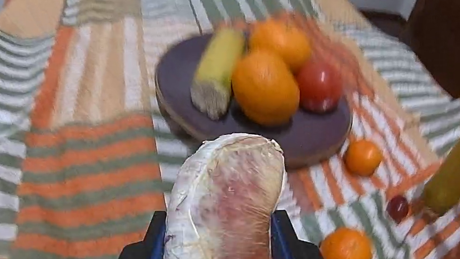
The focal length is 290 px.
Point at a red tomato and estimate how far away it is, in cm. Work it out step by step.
Location: (320, 80)
Edge pixels: (316, 59), (324, 113)
Span in the image = √((324 - 316)² + (113 - 59)²) = 55 px
Real span ≈ 5.2 cm
Depth = focal length × real span / span in the image = 290 × 5.2 / 55 = 27.4 cm
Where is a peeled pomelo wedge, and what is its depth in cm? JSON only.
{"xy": [229, 219], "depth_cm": 10.6}
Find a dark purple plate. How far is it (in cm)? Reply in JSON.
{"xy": [315, 134], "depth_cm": 25.0}
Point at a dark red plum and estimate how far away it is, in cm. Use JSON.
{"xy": [398, 208], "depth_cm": 21.0}
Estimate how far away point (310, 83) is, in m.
0.26
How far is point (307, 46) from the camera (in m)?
0.28
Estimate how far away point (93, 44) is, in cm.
30.7
